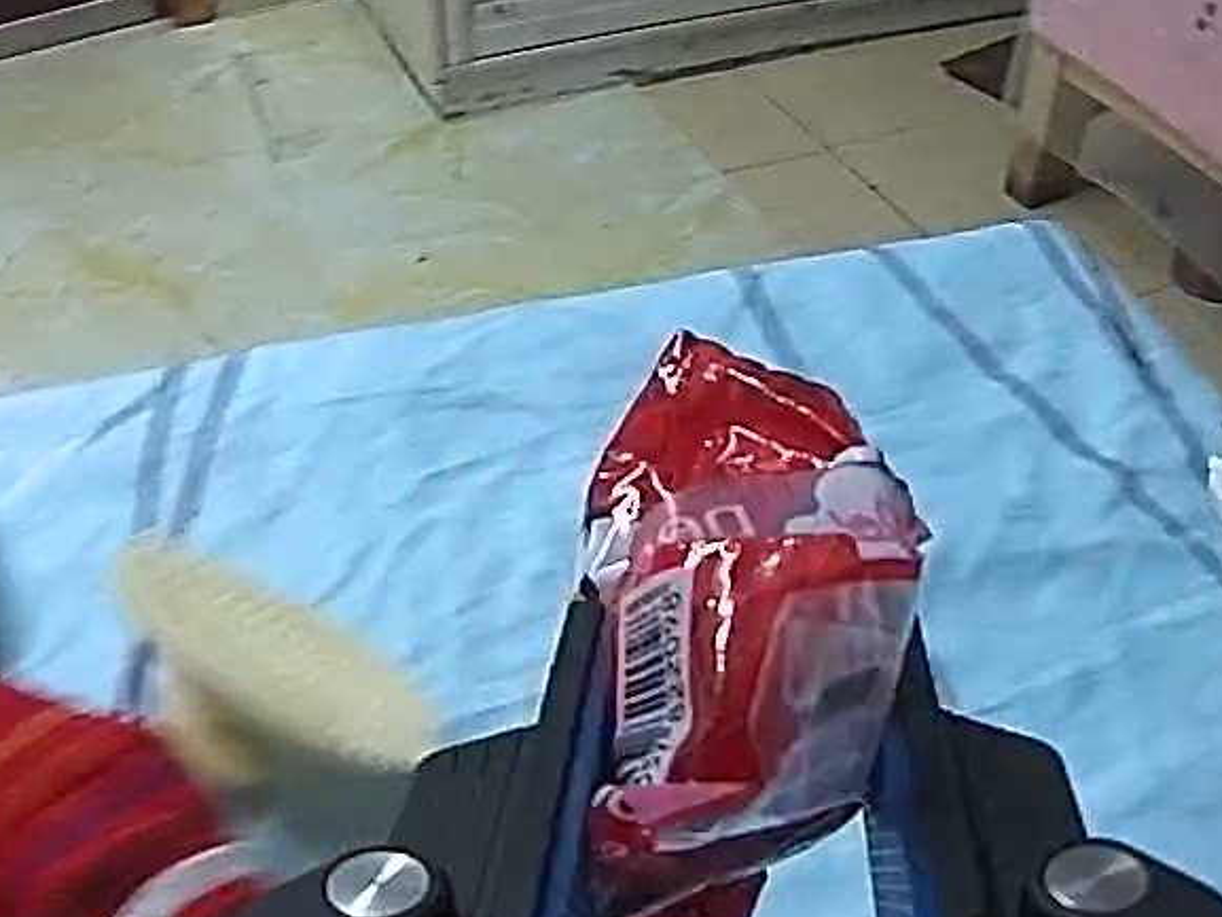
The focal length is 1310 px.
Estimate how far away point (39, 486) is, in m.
0.29
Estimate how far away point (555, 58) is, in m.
2.02
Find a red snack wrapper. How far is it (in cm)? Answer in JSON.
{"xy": [755, 553], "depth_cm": 9.9}
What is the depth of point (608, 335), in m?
0.34
